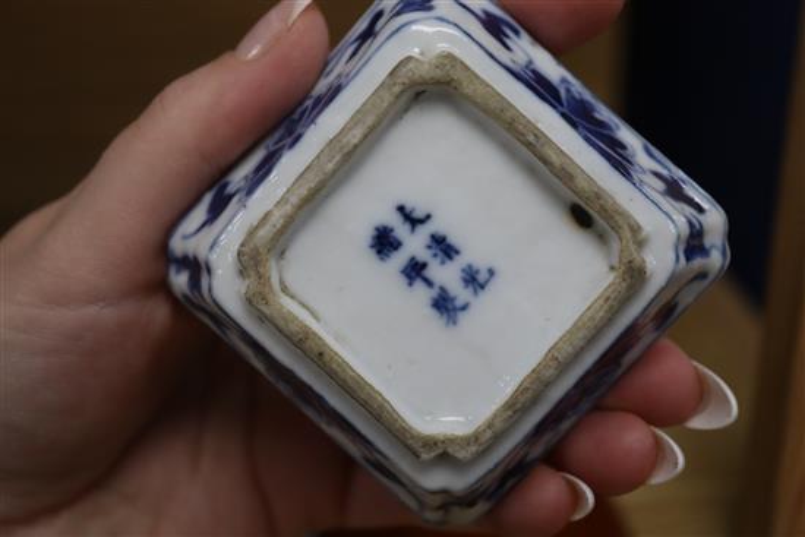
From the viewpoint of this shot, is the blue calligraphy inscription @ (431, 264) under 7 in away?
Nope.
How far away does the unglazed foot rim sit from the point where this was shot? Round it.
10 in.
The unglazed foot rim @ (338, 155) and the blue calligraphy inscription @ (431, 264): distance? Round it.
1 in.
At what distance from the camera does the spot at pixel (491, 53) appear? Round it.
10 in.
Find the distance between the spot at pixel (458, 315) and the camera. Round it.
10 in.
how far away is the spot at pixel (294, 148) from the camera in this shot
Round it.
10 in.
Range to the spot at pixel (619, 148)? Round it.
11 in.
